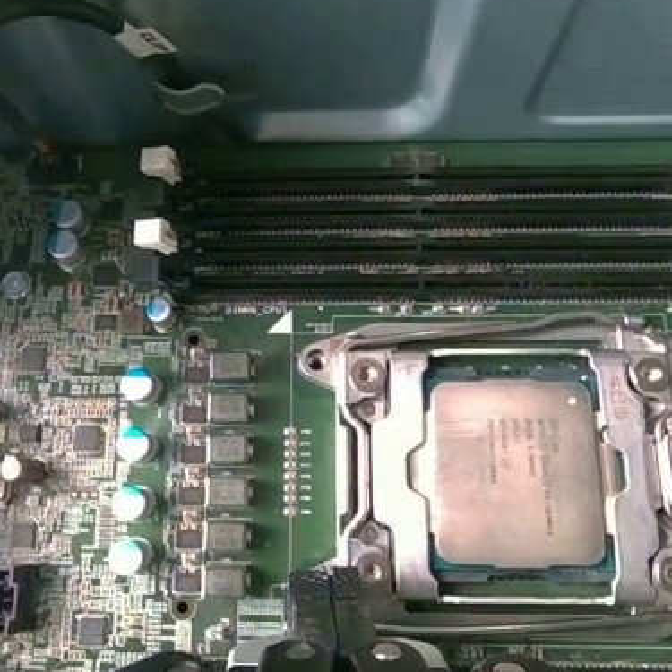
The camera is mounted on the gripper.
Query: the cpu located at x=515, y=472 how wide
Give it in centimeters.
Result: approximately 4.4 centimeters
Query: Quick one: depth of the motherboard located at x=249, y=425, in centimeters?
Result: approximately 18.0 centimeters
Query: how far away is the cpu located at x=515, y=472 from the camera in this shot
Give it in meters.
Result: approximately 0.166 meters
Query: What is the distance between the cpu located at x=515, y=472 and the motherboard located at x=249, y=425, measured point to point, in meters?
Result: approximately 0.065 meters
